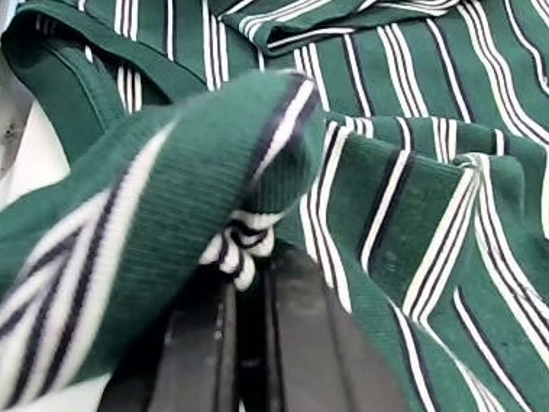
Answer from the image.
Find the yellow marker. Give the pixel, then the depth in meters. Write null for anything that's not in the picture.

null

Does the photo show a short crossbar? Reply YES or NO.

NO

Can you see whether the T-shirt seen at (142, 198) or the spot at (170, 0) is farther from the camera? Write null for anything that's not in the picture.

the spot at (170, 0)

